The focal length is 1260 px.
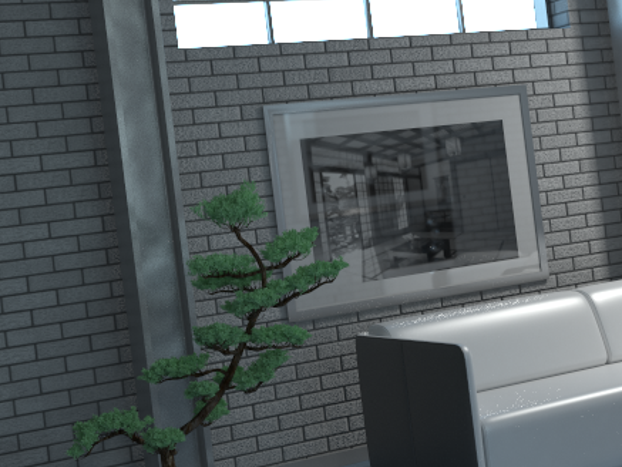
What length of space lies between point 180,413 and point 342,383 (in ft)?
2.99

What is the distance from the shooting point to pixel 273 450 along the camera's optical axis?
19.1 ft

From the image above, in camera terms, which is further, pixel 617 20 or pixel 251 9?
pixel 617 20

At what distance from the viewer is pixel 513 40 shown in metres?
6.47

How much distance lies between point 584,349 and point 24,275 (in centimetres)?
245

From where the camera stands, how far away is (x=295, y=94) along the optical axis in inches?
233

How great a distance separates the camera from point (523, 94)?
6.46 meters

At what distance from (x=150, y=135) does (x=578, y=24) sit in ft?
8.38

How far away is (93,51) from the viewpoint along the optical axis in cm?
551

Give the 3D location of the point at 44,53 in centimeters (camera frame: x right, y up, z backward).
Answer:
(-114, 77, -542)

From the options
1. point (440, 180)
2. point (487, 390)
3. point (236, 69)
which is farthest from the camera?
point (440, 180)

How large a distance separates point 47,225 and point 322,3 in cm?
181

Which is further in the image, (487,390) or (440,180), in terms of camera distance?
(440,180)

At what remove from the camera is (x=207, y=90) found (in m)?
5.73

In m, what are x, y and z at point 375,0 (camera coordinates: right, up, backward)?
(0.32, 1.18, -6.35)

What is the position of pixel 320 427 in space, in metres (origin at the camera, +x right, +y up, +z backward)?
(0.05, -0.91, -5.93)

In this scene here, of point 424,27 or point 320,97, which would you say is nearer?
point 320,97

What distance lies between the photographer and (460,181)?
6282 mm

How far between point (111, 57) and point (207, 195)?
821 millimetres

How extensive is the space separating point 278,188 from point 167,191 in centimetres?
64

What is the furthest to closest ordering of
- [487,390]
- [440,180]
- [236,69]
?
1. [440,180]
2. [236,69]
3. [487,390]

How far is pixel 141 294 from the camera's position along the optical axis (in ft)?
17.3

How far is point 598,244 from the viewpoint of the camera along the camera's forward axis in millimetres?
6663
